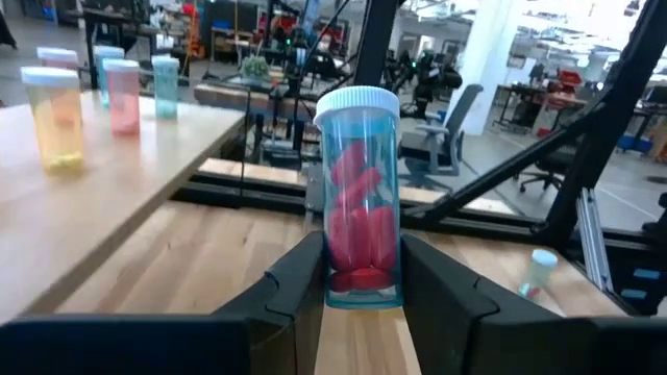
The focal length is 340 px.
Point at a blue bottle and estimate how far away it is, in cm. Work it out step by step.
Position in the image: (357, 120)
Edges: (356, 86), (360, 307)
Size in the image = √((360 − 356)² + (307 − 86)²) = 221 px
True size ≈ 6.2 cm
Depth = focal length × true size ÷ size in the image = 340 × 6.2 ÷ 221 = 9.5 cm
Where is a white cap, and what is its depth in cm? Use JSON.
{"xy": [38, 76], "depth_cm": 19.1}
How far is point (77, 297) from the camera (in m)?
0.301
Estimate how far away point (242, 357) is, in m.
0.035
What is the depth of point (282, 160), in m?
2.451
